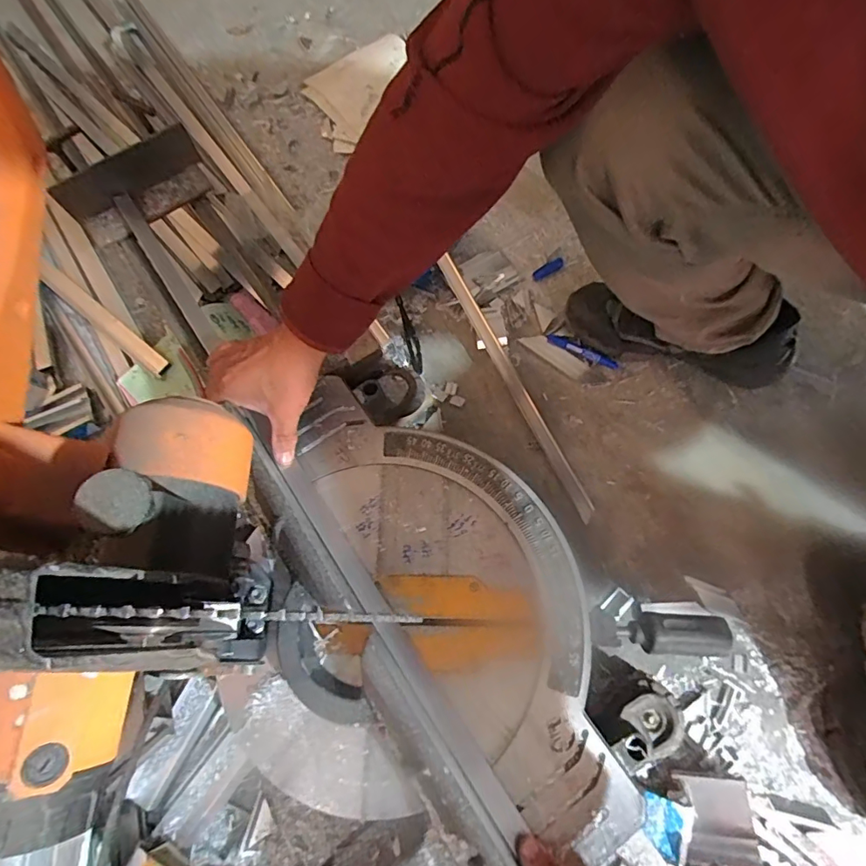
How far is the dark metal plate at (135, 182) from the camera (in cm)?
64.2
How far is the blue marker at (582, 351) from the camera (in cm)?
67.5
